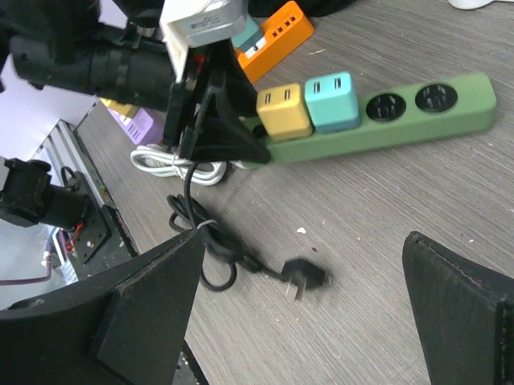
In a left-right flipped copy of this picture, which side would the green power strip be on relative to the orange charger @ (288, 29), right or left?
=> Left.
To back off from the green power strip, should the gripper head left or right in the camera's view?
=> Left.
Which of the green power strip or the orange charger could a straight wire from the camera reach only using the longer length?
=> The orange charger.
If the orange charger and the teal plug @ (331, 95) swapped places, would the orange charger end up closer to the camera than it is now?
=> Yes.
